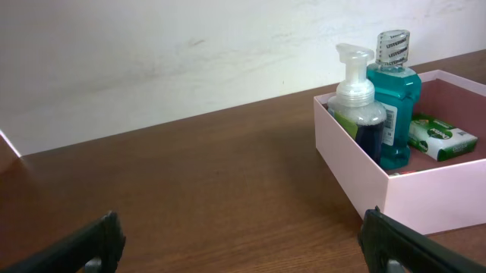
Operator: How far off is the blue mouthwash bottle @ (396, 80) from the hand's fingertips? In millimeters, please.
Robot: Close to 270 mm.
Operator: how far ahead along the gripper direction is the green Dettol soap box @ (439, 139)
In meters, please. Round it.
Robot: The green Dettol soap box @ (439, 139) is 0.22 m ahead.
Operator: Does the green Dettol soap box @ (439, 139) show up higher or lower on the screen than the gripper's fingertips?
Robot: The green Dettol soap box @ (439, 139) is higher in the shot.
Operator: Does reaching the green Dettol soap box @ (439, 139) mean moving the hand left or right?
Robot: The answer is right.
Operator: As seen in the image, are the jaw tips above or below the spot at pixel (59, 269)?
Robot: The jaw tips appear above the spot at pixel (59, 269) in the image.
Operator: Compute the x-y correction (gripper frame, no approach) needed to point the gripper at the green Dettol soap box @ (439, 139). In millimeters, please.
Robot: The sideways and vertical offset from the gripper's axis to the green Dettol soap box @ (439, 139) is 262 mm to the right and 74 mm down.
